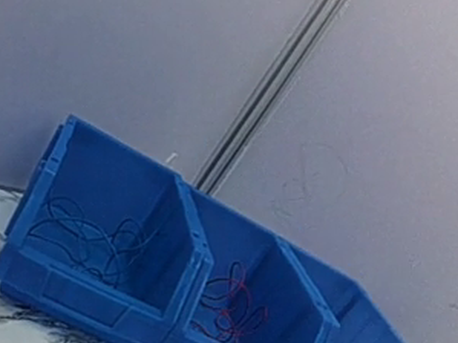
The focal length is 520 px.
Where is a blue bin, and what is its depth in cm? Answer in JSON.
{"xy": [106, 251], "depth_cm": 58.3}
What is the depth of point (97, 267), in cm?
54.1
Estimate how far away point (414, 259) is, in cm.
68.9
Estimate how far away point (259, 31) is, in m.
0.77
